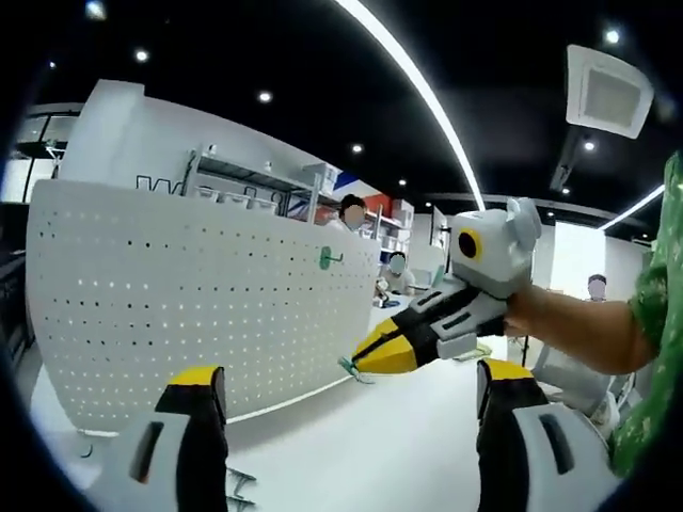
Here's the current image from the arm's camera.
The camera depth at the spot at (178,144) is 69.9 inches.
As the crow flies, the spot at (440,333) to the spot at (320,346) is 13.6 inches.
Relative to the camera, the spot at (440,333) sits at a depth of 6.2 inches.
Measured from the camera, the spot at (489,98) is 63.7 inches away.
The picture puts the spot at (248,304) at a depth of 12.5 inches.
The camera depth at the spot at (472,207) is 203.5 inches.
The depth gap between the spot at (339,443) and the farther spot at (320,346) is 5.9 inches.
